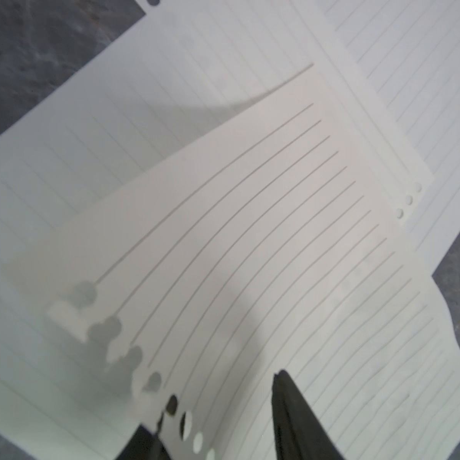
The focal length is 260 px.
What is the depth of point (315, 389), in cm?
11.9
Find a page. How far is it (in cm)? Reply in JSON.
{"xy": [245, 265], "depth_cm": 10.9}
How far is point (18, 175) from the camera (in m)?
0.088
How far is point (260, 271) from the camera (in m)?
0.111
